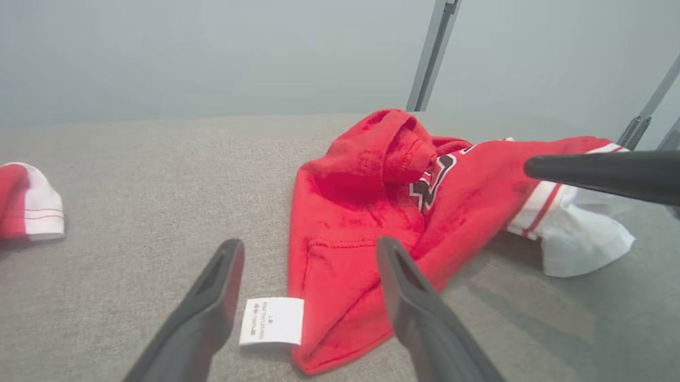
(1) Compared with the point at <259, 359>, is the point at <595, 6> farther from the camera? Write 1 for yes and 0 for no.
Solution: 1
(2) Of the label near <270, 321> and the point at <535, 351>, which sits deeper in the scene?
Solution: point at <535, 351>
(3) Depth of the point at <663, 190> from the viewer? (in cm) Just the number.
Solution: 14.3
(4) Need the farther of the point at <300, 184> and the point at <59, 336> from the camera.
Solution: point at <300, 184>
